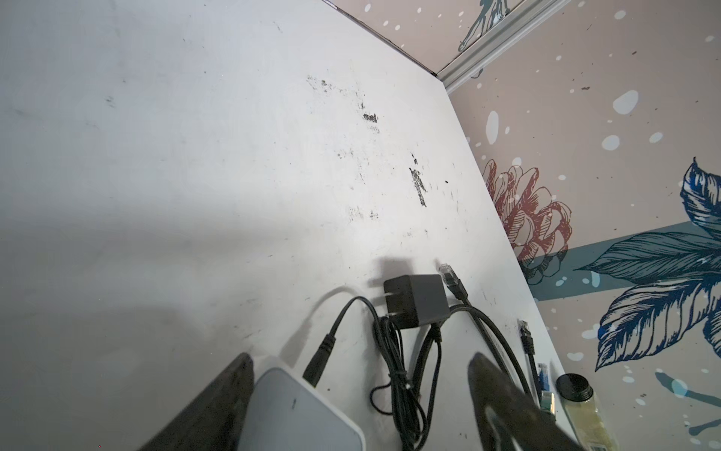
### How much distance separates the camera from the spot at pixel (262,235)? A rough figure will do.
6 in.

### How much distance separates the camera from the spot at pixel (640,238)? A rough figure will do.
17 in.

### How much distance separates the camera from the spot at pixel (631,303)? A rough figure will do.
18 in.

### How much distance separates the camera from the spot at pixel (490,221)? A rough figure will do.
18 in.

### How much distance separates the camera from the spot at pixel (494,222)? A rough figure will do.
19 in.

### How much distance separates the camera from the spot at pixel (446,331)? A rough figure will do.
10 in.

